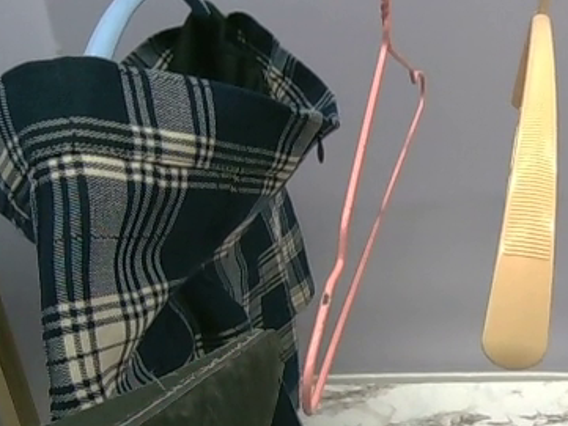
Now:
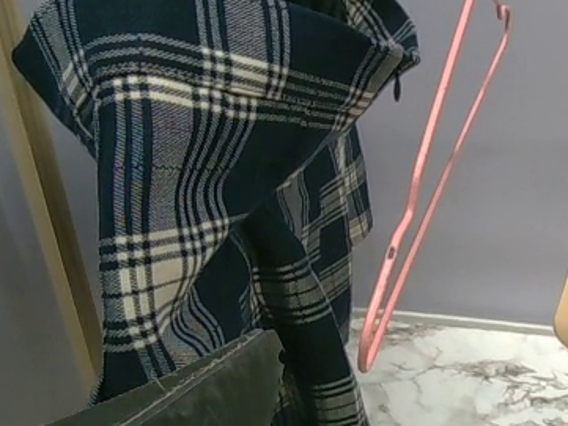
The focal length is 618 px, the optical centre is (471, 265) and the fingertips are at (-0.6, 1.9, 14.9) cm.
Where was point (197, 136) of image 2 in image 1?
[132, 206]
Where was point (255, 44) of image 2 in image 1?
[182, 120]
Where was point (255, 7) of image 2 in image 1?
[180, 86]
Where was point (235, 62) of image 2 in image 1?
[164, 136]
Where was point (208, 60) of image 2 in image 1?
[138, 137]
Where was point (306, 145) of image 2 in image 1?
[237, 209]
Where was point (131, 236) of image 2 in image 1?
[73, 303]
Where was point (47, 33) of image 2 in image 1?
out of view
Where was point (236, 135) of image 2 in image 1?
[170, 204]
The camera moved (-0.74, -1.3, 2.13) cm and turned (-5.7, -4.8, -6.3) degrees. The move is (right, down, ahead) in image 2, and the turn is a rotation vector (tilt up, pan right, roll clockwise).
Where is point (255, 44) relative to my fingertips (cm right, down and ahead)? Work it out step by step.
Match in image 1: (182, 120)
Lens distortion: small
Without the rotation = (182, 120) rotated by (5.7, 4.8, 6.3) degrees = (256, 31)
Parallax in y = 31 - 44 = -13 px
Pixels from centre = 31 - 265 = -234 px
Depth = (focal length × move down - pixels from centre × move ahead) / parallax = (618 × (-1.3) - (-234) × 2.13) / (-13) = (-803.4 - (-498.42)) / (-13) = -304.98 / (-13) = 23.5 cm
Right of the camera = (x - centre x) × depth / focal length = (255 - 471) × 23.5 / 618 = -8.2 cm
Down from the camera = (y - centre y) × depth / focal length = (44 - 265) × 23.5 / 618 = -8.4 cm
From the fingertips = (right, down, depth) - fingertips = (-8.2, -8.4, 23.5) - (-0.6, 1.9, 14.9) = (-7.6, -10.3, 8.6) cm
Would closing now pinch that exact spot? no
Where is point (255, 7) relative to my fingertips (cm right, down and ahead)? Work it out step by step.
Match in image 1: (180, 86)
Lens distortion: small, but there's too little parallax to triangulate reliably
Estimated depth ≈ 23.3 cm
Right of the camera = (x - centre x) × depth / focal length = (255 - 471) × 23.3 / 618 = -8.1 cm
Down from the camera = (y - centre y) × depth / focal length = (7 - 265) × 23.3 / 618 = -9.7 cm
From the fingertips = (right, down, depth) - fingertips = (-8.1, -9.7, 23.3) - (-0.6, 1.9, 14.9) = (-7.5, -11.6, 8.4) cm
Would closing now pinch that exact spot? no
